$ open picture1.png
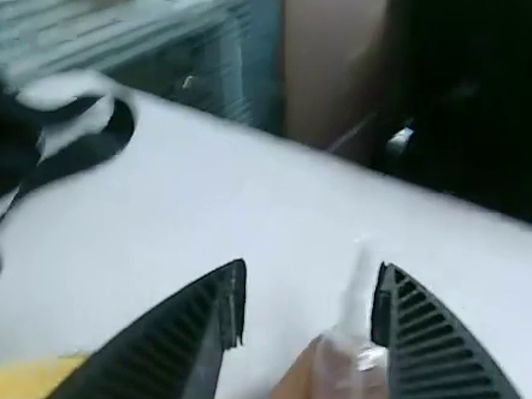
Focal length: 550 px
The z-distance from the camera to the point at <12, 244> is 0.47 meters.
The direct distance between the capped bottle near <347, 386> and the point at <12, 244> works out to 0.33 meters.
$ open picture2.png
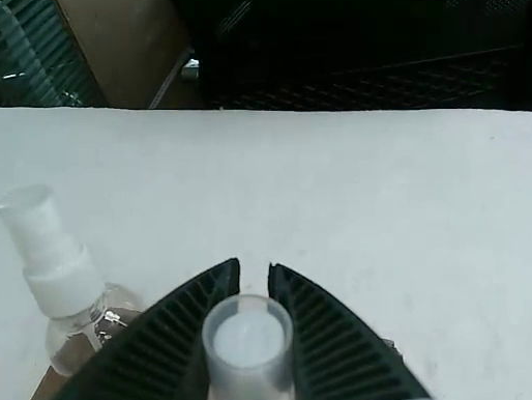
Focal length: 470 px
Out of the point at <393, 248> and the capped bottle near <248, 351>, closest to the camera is the capped bottle near <248, 351>.
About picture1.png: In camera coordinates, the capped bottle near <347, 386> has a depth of 0.27 meters.
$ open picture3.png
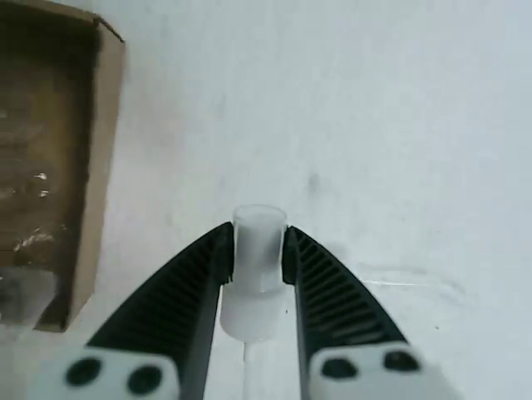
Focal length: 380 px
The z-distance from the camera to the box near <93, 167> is 0.19 meters.
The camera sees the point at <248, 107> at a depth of 0.23 meters.
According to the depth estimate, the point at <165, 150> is 0.23 meters from the camera.
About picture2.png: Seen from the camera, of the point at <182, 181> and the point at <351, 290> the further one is the point at <182, 181>.
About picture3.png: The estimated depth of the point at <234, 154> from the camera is 0.24 meters.
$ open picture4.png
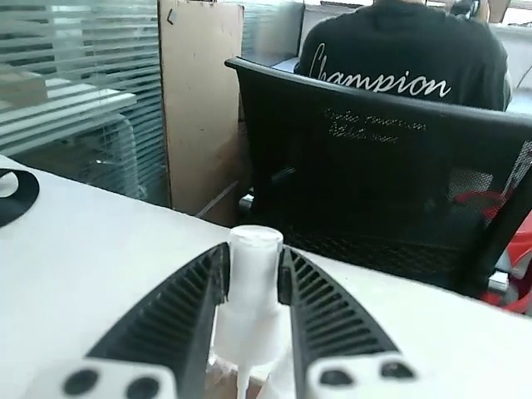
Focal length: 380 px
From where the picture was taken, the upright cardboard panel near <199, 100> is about 1.12 meters away.
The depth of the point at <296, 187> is 0.65 meters.
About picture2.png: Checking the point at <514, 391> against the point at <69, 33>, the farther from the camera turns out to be the point at <69, 33>.
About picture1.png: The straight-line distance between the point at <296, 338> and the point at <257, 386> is 0.04 meters.
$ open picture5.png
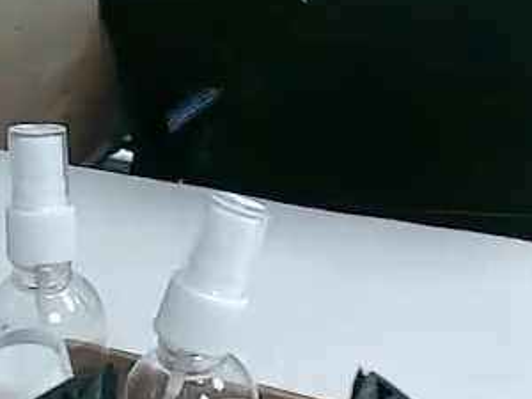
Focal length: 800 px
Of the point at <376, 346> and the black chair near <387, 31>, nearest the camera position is the point at <376, 346>.
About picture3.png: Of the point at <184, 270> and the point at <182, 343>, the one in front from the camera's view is the point at <182, 343>.
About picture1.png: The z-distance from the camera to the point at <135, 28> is 0.87 meters.
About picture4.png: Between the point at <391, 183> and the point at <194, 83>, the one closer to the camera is the point at <391, 183>.
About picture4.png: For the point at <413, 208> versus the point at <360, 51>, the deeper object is the point at <360, 51>.
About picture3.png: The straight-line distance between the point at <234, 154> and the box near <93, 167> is 0.08 meters.
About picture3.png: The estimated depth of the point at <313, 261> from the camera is 0.12 meters.
